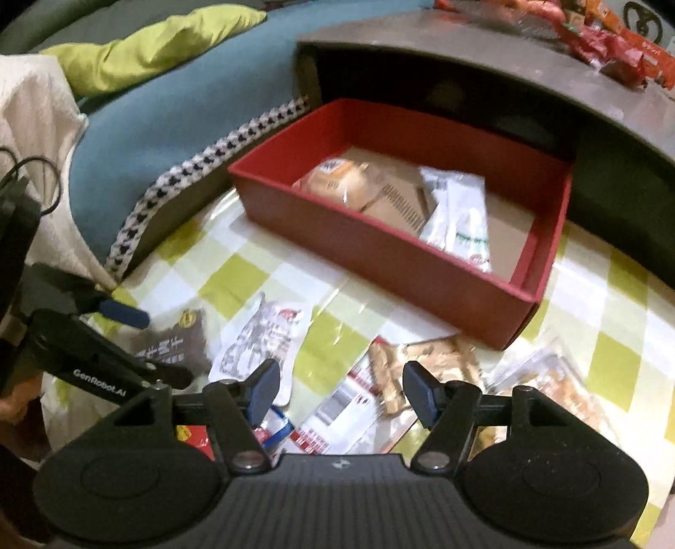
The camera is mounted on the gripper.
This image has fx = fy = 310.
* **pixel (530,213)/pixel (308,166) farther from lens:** pixel (308,166)
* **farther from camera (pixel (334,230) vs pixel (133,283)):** pixel (133,283)
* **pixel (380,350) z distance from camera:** 8.5 in
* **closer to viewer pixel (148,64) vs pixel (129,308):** pixel (129,308)
